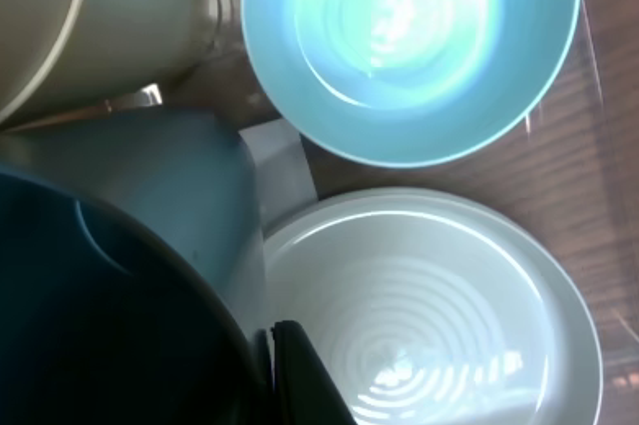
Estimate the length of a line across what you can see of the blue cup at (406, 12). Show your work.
Physical size ≈ 11.9 cm
Endpoints: (244, 12), (577, 12)
Size in pixels = 577 - 244 = 333 px
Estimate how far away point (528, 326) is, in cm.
26.4
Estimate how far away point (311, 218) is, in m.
0.25
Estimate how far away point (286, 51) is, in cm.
21.9
